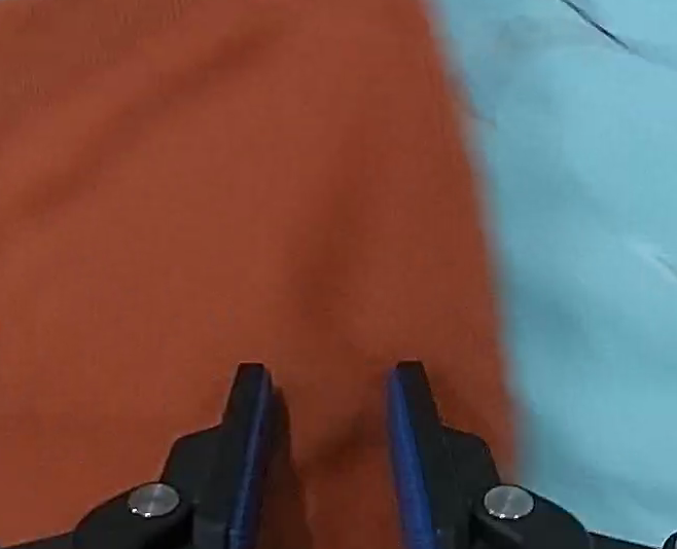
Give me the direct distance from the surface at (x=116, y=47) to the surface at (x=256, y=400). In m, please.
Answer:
about 0.175m
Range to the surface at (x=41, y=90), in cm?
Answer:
about 23.0cm
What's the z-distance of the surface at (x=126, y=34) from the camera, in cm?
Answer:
about 22.8cm
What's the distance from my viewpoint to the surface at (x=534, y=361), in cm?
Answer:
about 13.0cm
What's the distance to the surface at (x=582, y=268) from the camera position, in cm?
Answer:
about 13.6cm
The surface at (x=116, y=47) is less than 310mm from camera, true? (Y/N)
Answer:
Y
